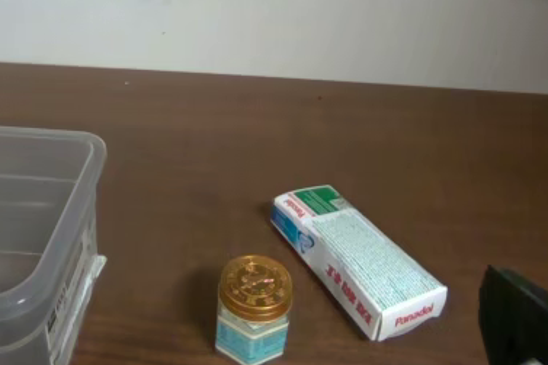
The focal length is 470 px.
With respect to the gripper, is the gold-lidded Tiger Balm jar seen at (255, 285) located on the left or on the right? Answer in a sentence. I'd say right.
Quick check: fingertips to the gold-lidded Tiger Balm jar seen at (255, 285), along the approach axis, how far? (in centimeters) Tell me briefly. 12.2 cm along the approach axis.
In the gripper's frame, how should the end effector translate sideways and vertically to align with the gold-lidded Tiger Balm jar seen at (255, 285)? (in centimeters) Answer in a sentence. The gripper should go 2.1 cm right and 10.8 cm down.
